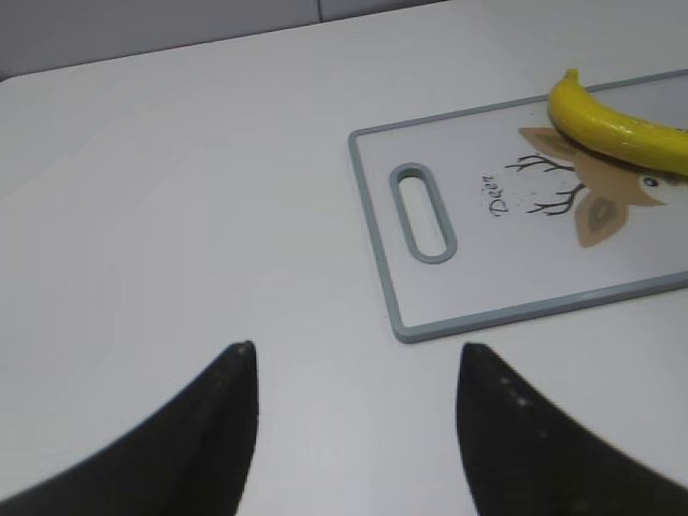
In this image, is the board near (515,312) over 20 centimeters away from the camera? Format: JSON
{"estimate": true}

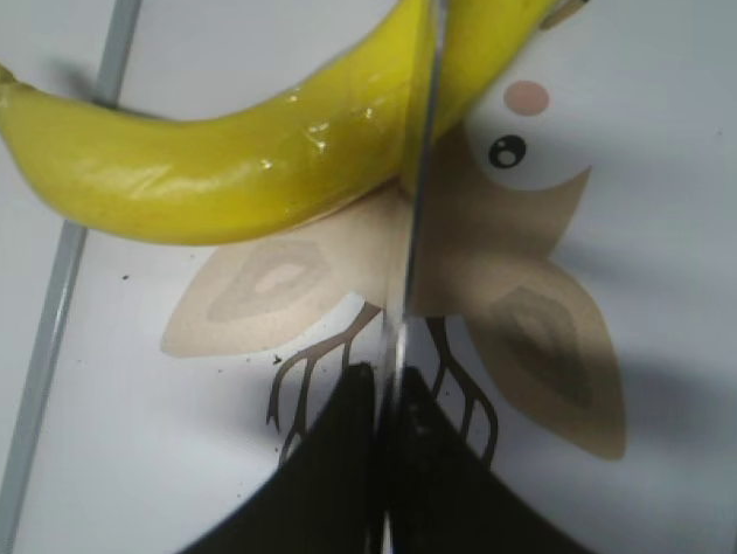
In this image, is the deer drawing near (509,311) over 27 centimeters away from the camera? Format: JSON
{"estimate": false}

